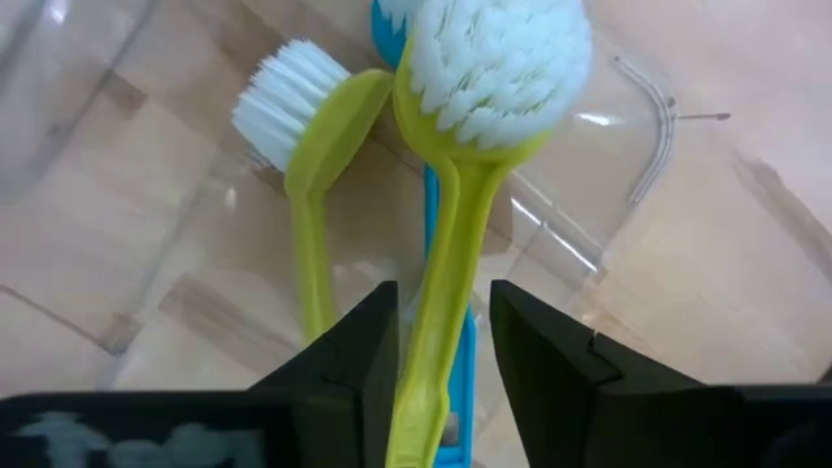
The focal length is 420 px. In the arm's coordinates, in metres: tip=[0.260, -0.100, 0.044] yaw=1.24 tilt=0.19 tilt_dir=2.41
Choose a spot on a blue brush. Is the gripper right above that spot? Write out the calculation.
Blue brush: pixel (463, 397)
Spot straight below the gripper: (455, 306)
Gap right in the image ≈ 0.011 m
Gap up in the image ≈ -0.051 m
Image right, in the arm's axes = (cos(yaw), sin(yaw)) = (cos(1.24), sin(1.24)) = (0.325, 0.946)
Image up, in the arm's axes = (-sin(yaw), cos(yaw)) = (-0.946, 0.325)
Move = gap right × image right + gap up × image up = 0.011 × (0.325, 0.946) + (-0.051) × (-0.946, 0.325) = (0.052, -0.006) m
Target = tip + move = (0.260, -0.100) + (0.052, -0.006) = (0.312, -0.106) m
Distance to move = √(0.052² + (-0.006)²) = 0.052 m
Lined up (within 0.02 m)? 0.052 ≥ 0.02, so no
